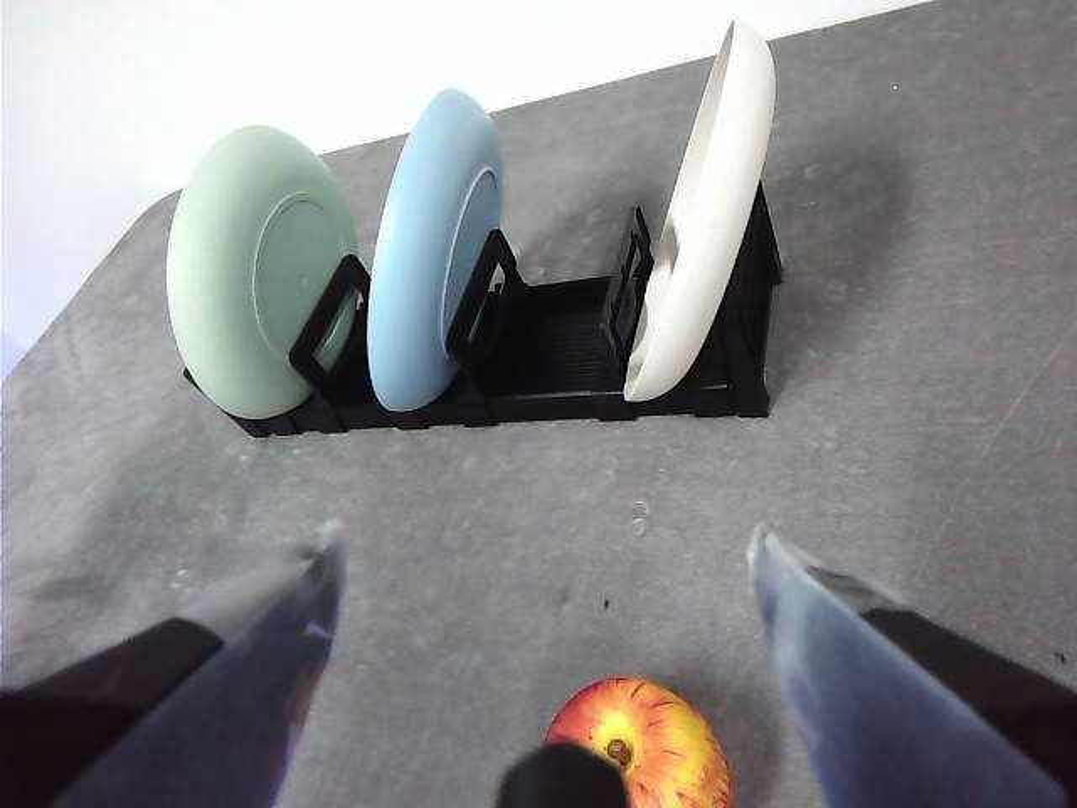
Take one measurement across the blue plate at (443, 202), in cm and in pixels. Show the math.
Actual span: about 18.7 cm
Edge pixels: (386, 408), (475, 101)
Apparent span = sqrt((475 - 386)^2 + (408 - 101)^2) = 320 px
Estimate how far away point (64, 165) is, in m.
1.03
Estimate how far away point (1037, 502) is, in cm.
34.3
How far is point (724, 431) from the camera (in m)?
0.43
